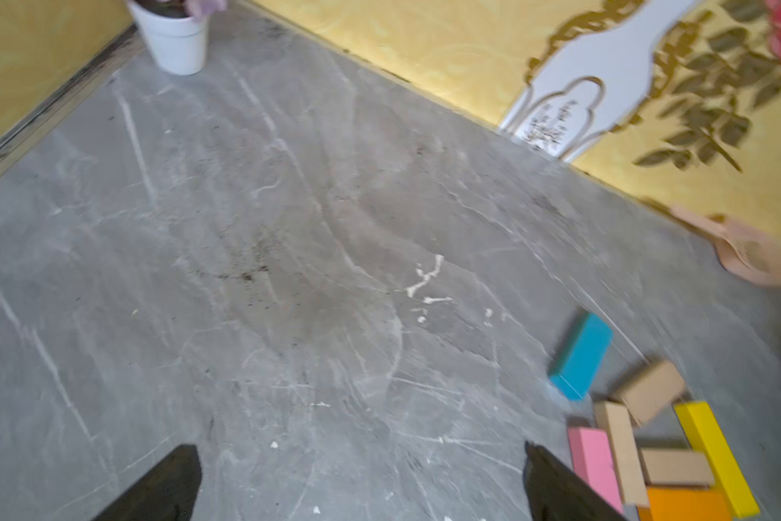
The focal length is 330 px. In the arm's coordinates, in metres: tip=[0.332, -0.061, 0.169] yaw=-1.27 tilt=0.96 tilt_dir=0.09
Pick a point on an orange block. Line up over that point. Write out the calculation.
Orange block: pixel (685, 509)
Spot straight below the gripper: (289, 456)
Error right in the picture ≈ 0.338 m
Error up in the picture ≈ -0.040 m
Picture right, in the arm's axes = (cos(yaw), sin(yaw)) = (cos(-1.27), sin(-1.27)) = (0.296, -0.955)
Picture up, in the arm's axes = (-sin(yaw), cos(yaw)) = (0.955, 0.296)
Move = error right * picture right + error up * picture up = 0.338 * (0.296, -0.955) + (-0.040) * (0.955, 0.296) = (0.062, -0.335) m
Goal = tip + move = (0.332, -0.061) + (0.062, -0.335) = (0.394, -0.396) m
Distance to move = sqrt(0.062^2 + (-0.335)^2) = 0.341 m
Lined up to begin with (within 0.02 m)? 0.341 >= 0.02, so no
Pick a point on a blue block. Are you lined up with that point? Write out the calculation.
Blue block: pixel (572, 373)
Spot straight below the gripper: (289, 456)
Error right in the picture ≈ 0.254 m
Error up in the picture ≈ 0.064 m
Picture right, in the arm's axes = (cos(yaw), sin(yaw)) = (cos(-1.27), sin(-1.27)) = (0.296, -0.955)
Picture up, in the arm's axes = (-sin(yaw), cos(yaw)) = (0.955, 0.296)
Move = error right * picture right + error up * picture up = 0.254 * (0.296, -0.955) + 0.064 * (0.955, 0.296) = (0.136, -0.224) m
Goal = tip + move = (0.332, -0.061) + (0.136, -0.224) = (0.468, -0.285) m
Distance to move = sqrt(0.136^2 + (-0.224)^2) = 0.262 m
Lined up (within 0.02 m)? 0.262 >= 0.02, so no
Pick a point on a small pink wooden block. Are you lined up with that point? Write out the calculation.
Small pink wooden block: pixel (589, 441)
Spot straight below the gripper: (289, 456)
Error right in the picture ≈ 0.254 m
Error up in the picture ≈ 0.010 m
Picture right, in the arm's axes = (cos(yaw), sin(yaw)) = (cos(-1.27), sin(-1.27)) = (0.296, -0.955)
Picture up, in the arm's axes = (-sin(yaw), cos(yaw)) = (0.955, 0.296)
Move = error right * picture right + error up * picture up = 0.254 * (0.296, -0.955) + 0.010 * (0.955, 0.296) = (0.085, -0.240) m
Goal = tip + move = (0.332, -0.061) + (0.085, -0.240) = (0.417, -0.301) m
Distance to move = sqrt(0.085^2 + (-0.240)^2) = 0.255 m
Lined up (within 0.02 m)? 0.255 >= 0.02, so no
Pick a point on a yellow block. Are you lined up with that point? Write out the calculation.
Yellow block: pixel (701, 428)
Spot straight below the gripper: (289, 456)
Error right in the picture ≈ 0.395 m
Error up in the picture ≈ 0.021 m
Picture right, in the arm's axes = (cos(yaw), sin(yaw)) = (cos(-1.27), sin(-1.27)) = (0.296, -0.955)
Picture up, in the arm's axes = (-sin(yaw), cos(yaw)) = (0.955, 0.296)
Move = error right * picture right + error up * picture up = 0.395 * (0.296, -0.955) + 0.021 * (0.955, 0.296) = (0.137, -0.371) m
Goal = tip + move = (0.332, -0.061) + (0.137, -0.371) = (0.469, -0.432) m
Distance to move = sqrt(0.137^2 + (-0.371)^2) = 0.395 m
Lined up (within 0.02 m)? 0.395 >= 0.02, so no
